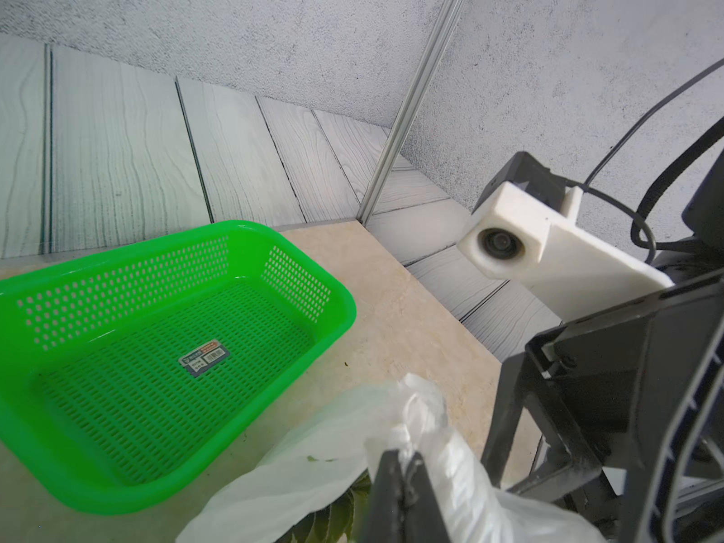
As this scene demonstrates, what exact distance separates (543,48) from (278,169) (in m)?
0.582

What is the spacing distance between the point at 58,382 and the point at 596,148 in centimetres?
88.6

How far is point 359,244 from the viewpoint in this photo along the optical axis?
0.819m

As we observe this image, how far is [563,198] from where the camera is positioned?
121 millimetres

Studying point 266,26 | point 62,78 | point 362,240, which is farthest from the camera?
point 362,240

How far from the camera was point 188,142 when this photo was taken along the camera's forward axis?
52.5cm

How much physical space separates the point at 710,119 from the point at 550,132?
0.240 metres

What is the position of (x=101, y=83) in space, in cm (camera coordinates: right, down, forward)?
(-31.6, -21.4, 42.1)

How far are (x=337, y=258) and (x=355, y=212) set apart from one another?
0.787 ft

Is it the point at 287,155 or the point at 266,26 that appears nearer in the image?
the point at 266,26

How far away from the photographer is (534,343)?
162mm

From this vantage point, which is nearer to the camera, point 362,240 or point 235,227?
point 235,227

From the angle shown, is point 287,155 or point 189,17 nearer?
point 189,17

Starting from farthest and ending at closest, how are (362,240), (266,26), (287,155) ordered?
(362,240) > (287,155) > (266,26)

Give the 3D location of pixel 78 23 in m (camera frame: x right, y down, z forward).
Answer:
(-0.309, -0.255, 0.386)

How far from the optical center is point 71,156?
17.31 inches

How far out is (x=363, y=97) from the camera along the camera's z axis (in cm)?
71.0

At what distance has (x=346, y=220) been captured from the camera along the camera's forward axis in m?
0.902

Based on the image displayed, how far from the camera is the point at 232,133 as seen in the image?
22.19 inches

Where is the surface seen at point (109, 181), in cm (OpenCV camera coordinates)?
(-35.6, -11.8, 48.1)

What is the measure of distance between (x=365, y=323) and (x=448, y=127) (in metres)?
0.504

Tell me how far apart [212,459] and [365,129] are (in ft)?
2.315

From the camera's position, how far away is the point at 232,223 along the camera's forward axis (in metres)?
0.512
